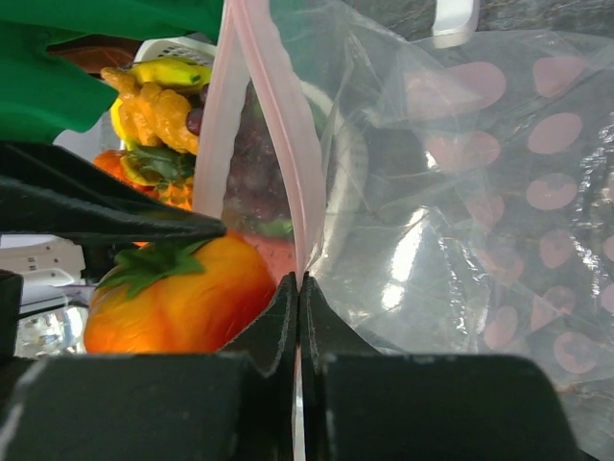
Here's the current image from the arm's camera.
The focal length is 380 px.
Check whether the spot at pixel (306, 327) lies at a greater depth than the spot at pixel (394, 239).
No.
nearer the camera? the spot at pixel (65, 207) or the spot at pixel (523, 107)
The spot at pixel (65, 207).
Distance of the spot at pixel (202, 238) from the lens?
Roughly 148 mm.
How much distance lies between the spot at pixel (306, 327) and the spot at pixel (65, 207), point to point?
Roughly 93 mm.
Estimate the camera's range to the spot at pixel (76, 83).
Roughly 326 mm.
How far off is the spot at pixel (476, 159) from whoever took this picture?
Roughly 311 mm.
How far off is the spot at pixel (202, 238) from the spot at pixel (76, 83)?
Roughly 274 mm.
